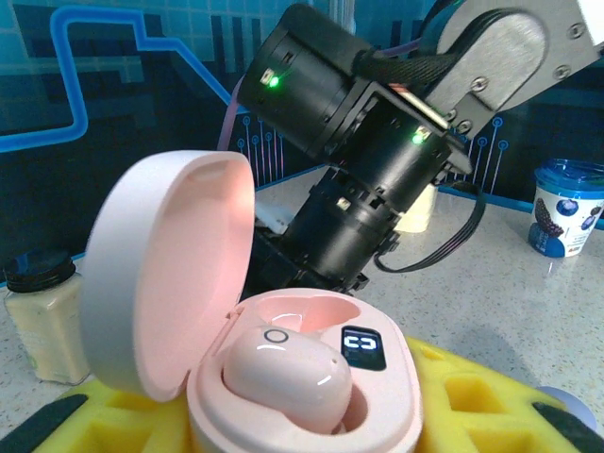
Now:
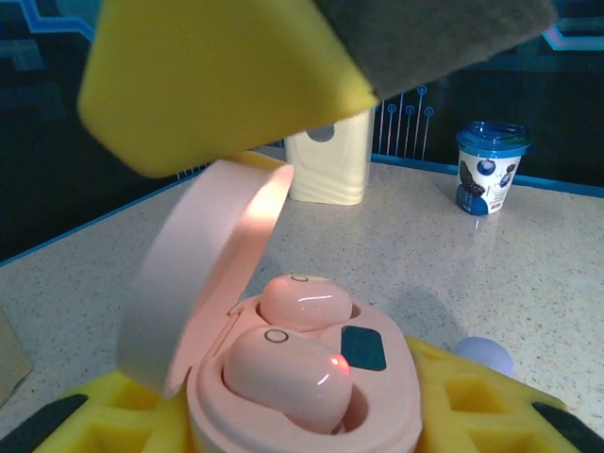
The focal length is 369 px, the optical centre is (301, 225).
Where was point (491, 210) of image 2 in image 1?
[568, 254]
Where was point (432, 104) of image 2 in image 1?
[507, 137]
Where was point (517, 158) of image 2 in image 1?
[602, 200]
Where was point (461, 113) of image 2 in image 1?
[538, 149]
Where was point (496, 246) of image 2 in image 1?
[574, 293]
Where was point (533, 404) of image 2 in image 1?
on the gripper
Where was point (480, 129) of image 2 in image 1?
[563, 167]
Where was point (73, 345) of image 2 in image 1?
hidden
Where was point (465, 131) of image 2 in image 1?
[545, 168]
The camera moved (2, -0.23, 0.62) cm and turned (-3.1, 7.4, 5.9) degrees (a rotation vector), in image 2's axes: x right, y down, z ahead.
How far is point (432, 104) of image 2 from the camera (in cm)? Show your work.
Same point in image 1: (507, 137)
Lens distortion: small
Without the rotation = (507, 137) rotated by (3.1, -7.4, -5.9) degrees = (441, 104)
Shift in x = 441 − 432 = 9 px, too small to triangulate
Depth by eye ≈ 68.6 cm
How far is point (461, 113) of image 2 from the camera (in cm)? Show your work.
Same point in image 1: (538, 149)
Lens distortion: small
Without the rotation = (538, 149) rotated by (3.1, -7.4, -5.9) degrees = (469, 114)
Shift in x = 469 − 461 = 8 px, too small to triangulate
Depth by eye ≈ 66.9 cm
